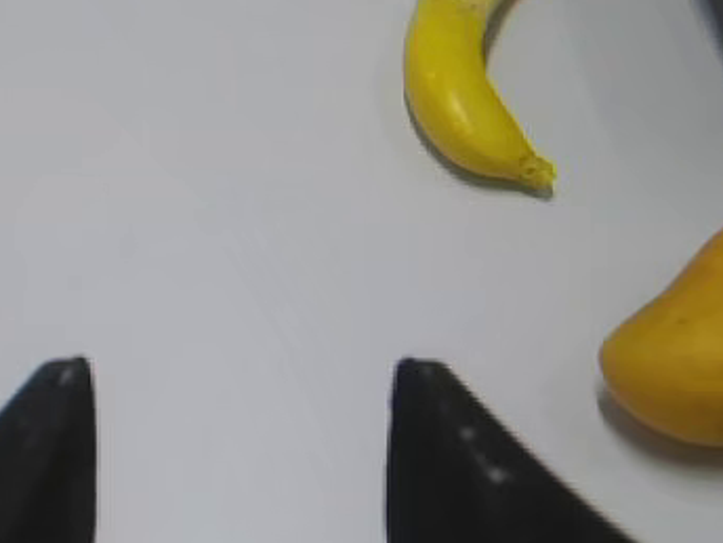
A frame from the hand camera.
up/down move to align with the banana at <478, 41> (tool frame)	down 5 cm
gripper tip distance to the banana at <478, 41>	39 cm
